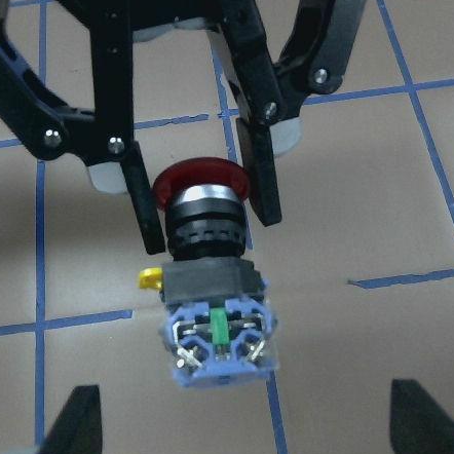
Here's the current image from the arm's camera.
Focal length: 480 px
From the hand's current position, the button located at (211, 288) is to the left.
